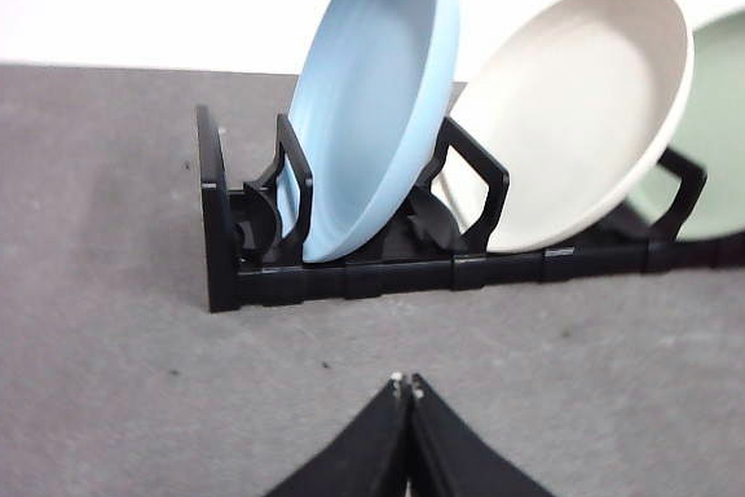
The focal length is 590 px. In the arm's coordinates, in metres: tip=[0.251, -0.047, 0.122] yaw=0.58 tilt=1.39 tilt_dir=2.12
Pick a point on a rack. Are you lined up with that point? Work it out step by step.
Rack: at (421, 251)
Spot straight below the gripper: below the picture
Offset right in the picture ~ 0.024 m
Offset up in the picture ~ 0.243 m
Picture right, in the arm's axes = (cos(yaw), sin(yaw)) = (cos(0.58), sin(0.58)) = (0.836, 0.548)
Picture up, in the arm's axes = (-sin(yaw), cos(yaw)) = (-0.548, 0.836)
Move = offset right * picture right + offset up * picture up = 0.024 * (0.836, 0.548) + 0.243 * (-0.548, 0.836) = (-0.113, 0.216) m
Goal = tip + move = (0.251, -0.047) + (-0.113, 0.216) = (0.138, 0.169) m
Length of the move = sqrt((-0.113)**2 + 0.216**2) = 0.244 m
Lined up (within 0.02 m)? 0.244 >= 0.02, so no
